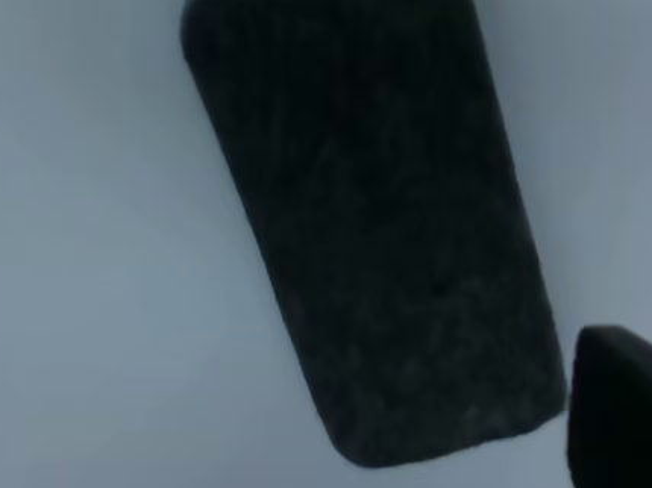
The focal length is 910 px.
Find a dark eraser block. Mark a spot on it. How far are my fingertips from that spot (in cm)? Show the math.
Where the fingertips would meet: pixel (252, 384), depth ≈ 12.0 cm
Dark eraser block: pixel (332, 41), depth ≈ 17.1 cm
Forward = object depth - fingertip depth = 17.1 - 12.0 = 5.1 cm
Right of the fingertips ≈ 1.7 cm
Down from the fingertips ≈ -5.1 cm
Straight-line distance = √(forward² + right² + down²) = √(5.1² + 1.7² + (-5.1)²) = 7.4 cm
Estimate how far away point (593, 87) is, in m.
0.188
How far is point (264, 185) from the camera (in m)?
0.181
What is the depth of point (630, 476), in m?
0.105
